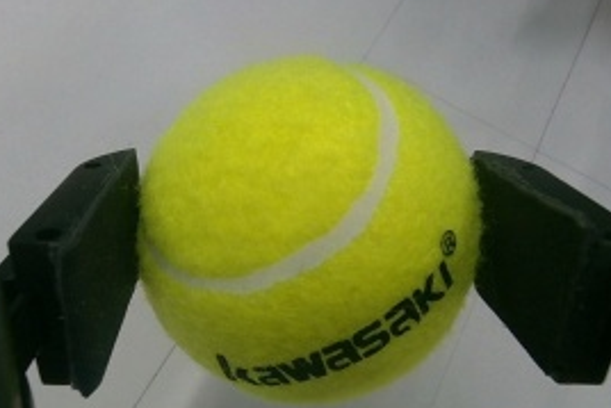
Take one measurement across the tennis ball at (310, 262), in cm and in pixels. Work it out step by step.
Physical span ≈ 5.3 cm
Edge pixels: (310, 58), (310, 402)
Apparent span = 402 − 58 = 344 px
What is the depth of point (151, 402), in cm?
17.1
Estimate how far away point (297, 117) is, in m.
0.067
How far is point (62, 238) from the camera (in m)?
0.070
